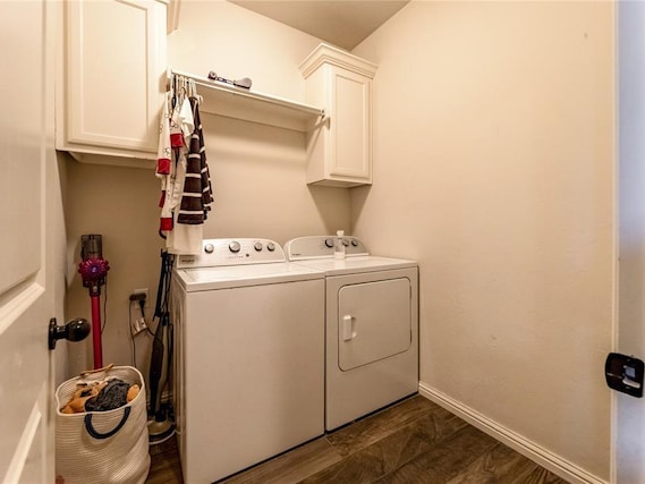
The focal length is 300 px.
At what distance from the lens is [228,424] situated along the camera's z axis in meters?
1.37

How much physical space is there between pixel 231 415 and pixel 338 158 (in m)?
1.73

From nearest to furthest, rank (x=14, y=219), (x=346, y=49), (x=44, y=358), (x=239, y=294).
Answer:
(x=14, y=219) < (x=44, y=358) < (x=239, y=294) < (x=346, y=49)

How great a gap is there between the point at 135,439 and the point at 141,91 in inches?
63.6

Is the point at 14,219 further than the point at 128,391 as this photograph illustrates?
No

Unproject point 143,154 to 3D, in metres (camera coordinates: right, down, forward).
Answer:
(-0.91, -0.45, 1.59)

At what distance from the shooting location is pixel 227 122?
213 cm

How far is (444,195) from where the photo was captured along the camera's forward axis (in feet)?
5.97

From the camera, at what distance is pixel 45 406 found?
24.9 inches

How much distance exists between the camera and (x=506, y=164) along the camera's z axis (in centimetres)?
151

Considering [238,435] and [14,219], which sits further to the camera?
[238,435]

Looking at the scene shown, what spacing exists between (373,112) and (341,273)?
4.66ft

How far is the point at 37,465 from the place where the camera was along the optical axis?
1.75 ft

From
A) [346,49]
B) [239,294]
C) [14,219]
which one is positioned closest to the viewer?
[14,219]

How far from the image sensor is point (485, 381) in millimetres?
1621

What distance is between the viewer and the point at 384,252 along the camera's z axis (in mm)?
2303

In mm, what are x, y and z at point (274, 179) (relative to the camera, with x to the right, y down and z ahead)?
(-356, -477, 2335)

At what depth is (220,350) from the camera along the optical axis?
1.35 m

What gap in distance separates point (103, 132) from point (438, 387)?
2.32 m

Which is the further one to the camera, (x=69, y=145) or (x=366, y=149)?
(x=366, y=149)

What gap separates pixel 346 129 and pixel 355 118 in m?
0.13

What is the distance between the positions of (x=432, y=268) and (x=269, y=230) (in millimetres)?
1203

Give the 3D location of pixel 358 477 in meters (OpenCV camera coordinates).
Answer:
(0.17, 1.05, 1.35)
